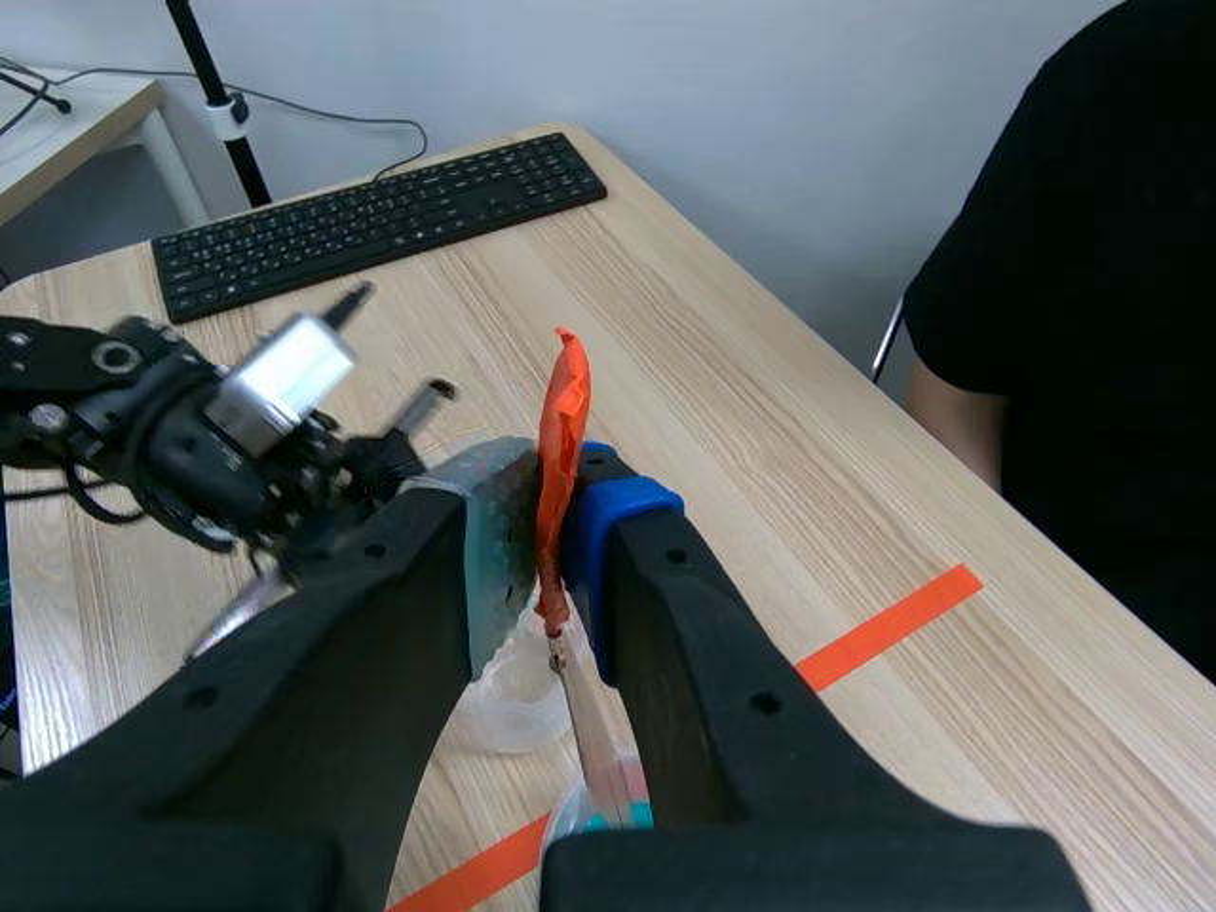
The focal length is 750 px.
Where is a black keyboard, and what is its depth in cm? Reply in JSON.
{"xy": [230, 265], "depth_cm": 66.5}
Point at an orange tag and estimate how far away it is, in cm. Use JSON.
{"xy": [567, 399], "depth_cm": 11.1}
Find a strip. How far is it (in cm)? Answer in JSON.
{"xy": [508, 859], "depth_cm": 37.5}
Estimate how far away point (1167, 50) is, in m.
0.405
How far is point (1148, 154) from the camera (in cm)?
42.4
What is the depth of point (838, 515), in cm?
50.6
